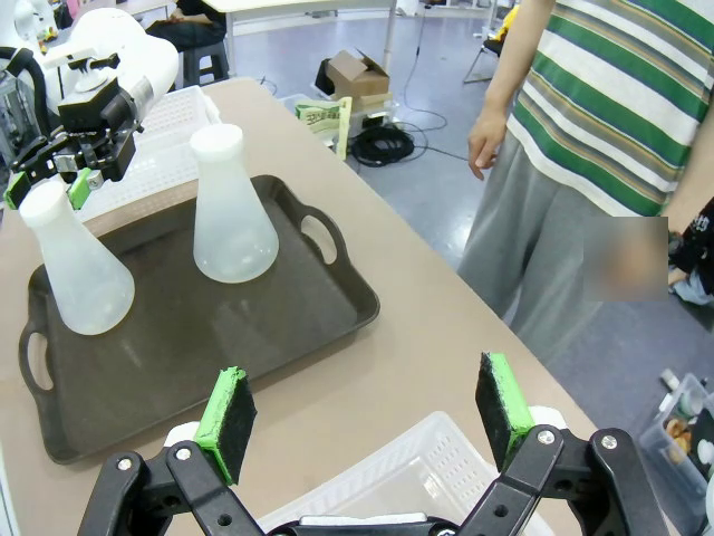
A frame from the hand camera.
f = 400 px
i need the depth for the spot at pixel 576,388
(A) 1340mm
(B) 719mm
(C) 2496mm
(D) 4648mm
A

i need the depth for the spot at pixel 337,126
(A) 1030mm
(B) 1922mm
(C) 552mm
B

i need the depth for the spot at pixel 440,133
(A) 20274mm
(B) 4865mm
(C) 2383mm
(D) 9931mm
C

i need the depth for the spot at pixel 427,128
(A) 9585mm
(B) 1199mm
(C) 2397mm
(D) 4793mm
C

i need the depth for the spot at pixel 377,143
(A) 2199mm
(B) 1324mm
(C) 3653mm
A

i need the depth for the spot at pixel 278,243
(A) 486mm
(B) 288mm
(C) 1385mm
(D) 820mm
A

